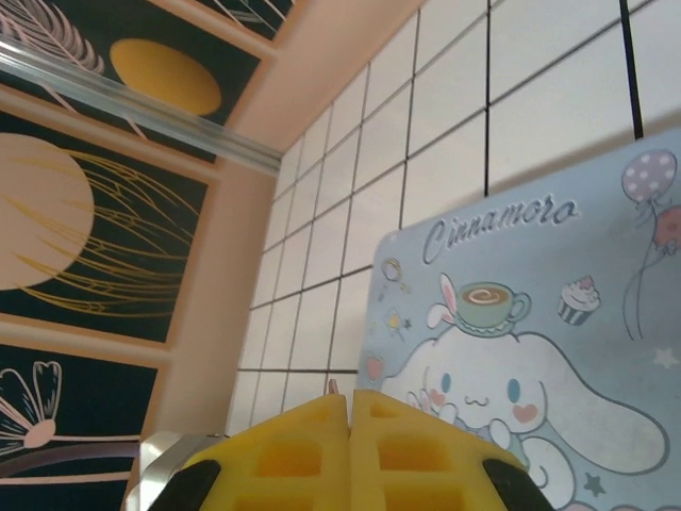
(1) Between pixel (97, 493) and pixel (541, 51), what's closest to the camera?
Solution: pixel (541, 51)
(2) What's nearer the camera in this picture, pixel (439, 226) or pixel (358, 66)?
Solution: pixel (439, 226)
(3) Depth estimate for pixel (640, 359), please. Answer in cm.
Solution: 11.8
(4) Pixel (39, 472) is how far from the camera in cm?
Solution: 59.2
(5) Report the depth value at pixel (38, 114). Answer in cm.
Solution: 68.7
